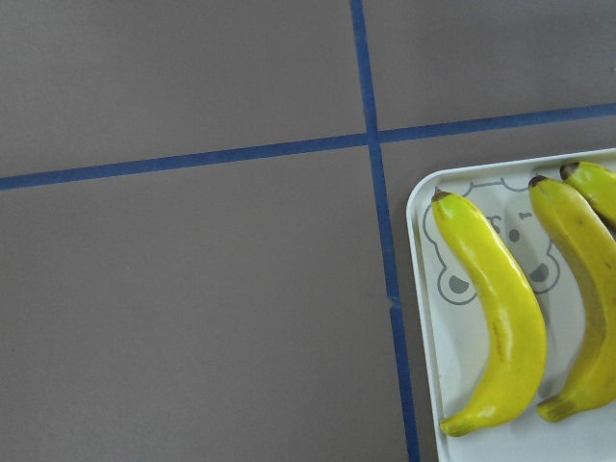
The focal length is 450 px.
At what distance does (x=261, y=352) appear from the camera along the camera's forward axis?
14.43 inches

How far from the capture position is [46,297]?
0.363 metres

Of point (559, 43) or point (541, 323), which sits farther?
point (559, 43)

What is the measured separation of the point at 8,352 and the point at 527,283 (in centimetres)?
41.8

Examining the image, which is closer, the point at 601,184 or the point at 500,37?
the point at 601,184

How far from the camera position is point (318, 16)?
1.191 feet

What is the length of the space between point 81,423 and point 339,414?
211mm

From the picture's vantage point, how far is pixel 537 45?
0.367m

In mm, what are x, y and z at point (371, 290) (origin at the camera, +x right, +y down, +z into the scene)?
(51, 46, 368)

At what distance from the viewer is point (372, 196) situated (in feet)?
1.203

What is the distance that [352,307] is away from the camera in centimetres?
36.7

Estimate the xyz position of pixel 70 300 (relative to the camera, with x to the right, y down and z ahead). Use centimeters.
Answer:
(-19.3, 5.5, 36.3)

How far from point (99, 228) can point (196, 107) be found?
0.126 m

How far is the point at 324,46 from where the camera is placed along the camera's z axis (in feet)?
1.193

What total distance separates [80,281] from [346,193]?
0.227 metres

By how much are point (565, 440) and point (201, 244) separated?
34.5 cm

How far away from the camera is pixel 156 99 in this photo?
36.2 centimetres

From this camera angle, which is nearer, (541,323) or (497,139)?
(541,323)

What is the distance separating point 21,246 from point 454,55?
15.17 inches

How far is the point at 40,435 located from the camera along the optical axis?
1.195 feet

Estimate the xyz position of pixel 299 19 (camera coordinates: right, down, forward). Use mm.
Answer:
(-7, -173, 363)
